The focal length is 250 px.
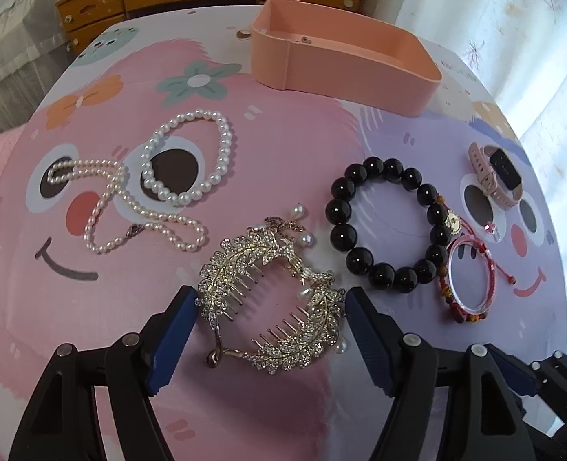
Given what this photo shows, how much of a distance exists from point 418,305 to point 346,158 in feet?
0.36

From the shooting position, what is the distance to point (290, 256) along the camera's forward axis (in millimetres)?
133

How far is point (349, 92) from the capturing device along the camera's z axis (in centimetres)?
18.5

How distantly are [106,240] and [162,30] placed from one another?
0.31m

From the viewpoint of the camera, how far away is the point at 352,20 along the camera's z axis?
0.681 ft

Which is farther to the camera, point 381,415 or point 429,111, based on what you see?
point 429,111

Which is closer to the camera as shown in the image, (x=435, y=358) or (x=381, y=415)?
(x=435, y=358)

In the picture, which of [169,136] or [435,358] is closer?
[435,358]

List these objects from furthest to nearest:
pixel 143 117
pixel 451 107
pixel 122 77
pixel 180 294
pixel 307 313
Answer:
1. pixel 451 107
2. pixel 122 77
3. pixel 143 117
4. pixel 307 313
5. pixel 180 294

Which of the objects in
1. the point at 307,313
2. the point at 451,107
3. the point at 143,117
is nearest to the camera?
the point at 307,313

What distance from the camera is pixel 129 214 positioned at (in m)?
0.14

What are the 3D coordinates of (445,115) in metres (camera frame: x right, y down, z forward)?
(0.180, -0.122, 0.211)

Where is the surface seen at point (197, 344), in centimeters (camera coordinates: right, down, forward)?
(-4.4, 6.0, 11.5)

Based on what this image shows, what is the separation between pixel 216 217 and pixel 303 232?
0.05 meters

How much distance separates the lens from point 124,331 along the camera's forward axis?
111 mm

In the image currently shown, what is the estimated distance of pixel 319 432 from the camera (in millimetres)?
102

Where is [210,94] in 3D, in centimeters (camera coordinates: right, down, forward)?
(-6.1, -11.5, 18.2)

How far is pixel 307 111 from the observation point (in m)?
0.18

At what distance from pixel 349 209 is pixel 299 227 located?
31mm

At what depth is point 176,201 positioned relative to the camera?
0.460ft

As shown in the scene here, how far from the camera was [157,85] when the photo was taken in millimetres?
184

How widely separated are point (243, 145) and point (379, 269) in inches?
4.63

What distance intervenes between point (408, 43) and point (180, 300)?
13.32 inches
